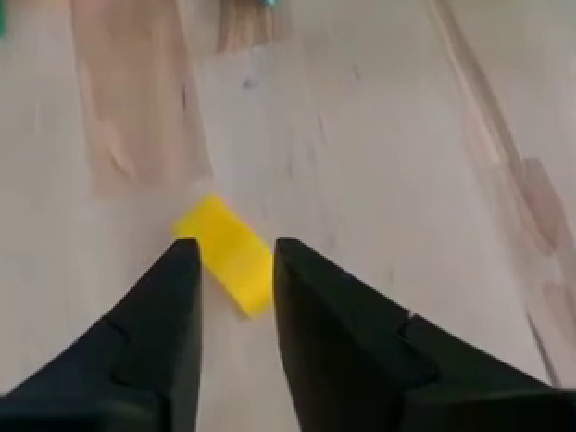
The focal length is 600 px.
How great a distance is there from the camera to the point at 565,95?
22.6 cm

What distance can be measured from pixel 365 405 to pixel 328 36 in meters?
0.183

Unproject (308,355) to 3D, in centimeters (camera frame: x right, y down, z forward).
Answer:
(0.2, 1.9, 8.8)

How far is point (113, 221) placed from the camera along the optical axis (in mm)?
205

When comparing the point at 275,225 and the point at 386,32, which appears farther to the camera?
the point at 386,32

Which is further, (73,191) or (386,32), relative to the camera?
(386,32)

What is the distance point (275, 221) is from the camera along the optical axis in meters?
0.208

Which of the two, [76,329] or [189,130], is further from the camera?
[189,130]

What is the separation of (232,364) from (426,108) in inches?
4.42

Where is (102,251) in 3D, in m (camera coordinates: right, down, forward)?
(-0.064, 0.012, 0.202)

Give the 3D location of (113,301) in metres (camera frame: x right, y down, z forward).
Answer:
(-0.059, 0.028, 0.197)

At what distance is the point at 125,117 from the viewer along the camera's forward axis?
21.6 centimetres

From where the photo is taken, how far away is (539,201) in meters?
0.215

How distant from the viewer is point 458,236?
21.0cm

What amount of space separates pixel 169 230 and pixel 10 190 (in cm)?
6.1

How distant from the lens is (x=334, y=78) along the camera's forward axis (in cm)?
22.4

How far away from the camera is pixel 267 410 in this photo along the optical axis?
0.629 ft

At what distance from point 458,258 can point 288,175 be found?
6.2 centimetres

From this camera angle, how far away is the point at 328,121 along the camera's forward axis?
0.720ft

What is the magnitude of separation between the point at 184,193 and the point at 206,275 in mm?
30

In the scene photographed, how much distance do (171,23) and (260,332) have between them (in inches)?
4.83
